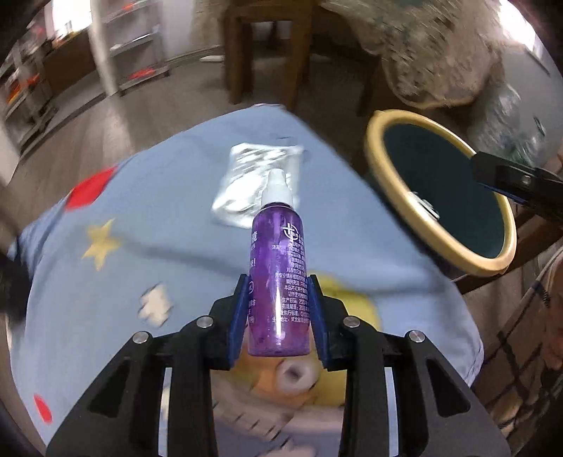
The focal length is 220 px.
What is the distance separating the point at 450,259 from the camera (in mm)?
146

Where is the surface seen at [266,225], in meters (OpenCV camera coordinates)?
(-0.007, -0.002, 0.124)

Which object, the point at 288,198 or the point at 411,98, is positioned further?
the point at 411,98

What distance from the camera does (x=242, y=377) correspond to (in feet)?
0.391

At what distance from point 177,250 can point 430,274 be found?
0.711ft

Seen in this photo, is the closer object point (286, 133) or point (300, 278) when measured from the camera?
point (300, 278)

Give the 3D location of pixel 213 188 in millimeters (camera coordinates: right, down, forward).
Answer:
(-62, -39, 195)

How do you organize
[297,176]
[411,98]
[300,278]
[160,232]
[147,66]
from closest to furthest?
[300,278] → [160,232] → [297,176] → [411,98] → [147,66]

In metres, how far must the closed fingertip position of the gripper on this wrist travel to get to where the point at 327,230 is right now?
0.071

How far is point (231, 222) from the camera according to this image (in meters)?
0.178

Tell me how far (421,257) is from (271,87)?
3.087ft

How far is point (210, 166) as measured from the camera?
0.208 m

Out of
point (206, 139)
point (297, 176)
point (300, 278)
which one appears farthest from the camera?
point (206, 139)

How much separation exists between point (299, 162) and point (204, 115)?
651 mm

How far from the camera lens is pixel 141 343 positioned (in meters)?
0.059

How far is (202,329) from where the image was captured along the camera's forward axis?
0.231 ft

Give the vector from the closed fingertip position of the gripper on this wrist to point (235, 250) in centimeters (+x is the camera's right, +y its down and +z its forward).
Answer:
(-3.3, -1.9, 3.4)

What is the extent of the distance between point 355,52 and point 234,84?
4.203 ft

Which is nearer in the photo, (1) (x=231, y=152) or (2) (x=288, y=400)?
(2) (x=288, y=400)

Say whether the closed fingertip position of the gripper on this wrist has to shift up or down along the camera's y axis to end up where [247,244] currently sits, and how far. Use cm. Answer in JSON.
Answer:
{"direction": "up", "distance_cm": 2.4}

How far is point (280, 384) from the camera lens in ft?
0.385

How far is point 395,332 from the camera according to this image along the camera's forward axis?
136 millimetres

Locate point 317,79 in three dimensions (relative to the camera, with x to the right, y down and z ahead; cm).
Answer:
(19.7, -77.3, 90.0)

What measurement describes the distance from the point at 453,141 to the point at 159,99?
1100 mm

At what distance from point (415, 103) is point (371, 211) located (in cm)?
24.9

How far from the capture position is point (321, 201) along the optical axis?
0.628 ft

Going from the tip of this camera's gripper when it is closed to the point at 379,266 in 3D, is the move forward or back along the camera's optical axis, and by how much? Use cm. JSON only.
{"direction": "forward", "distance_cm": 2.6}
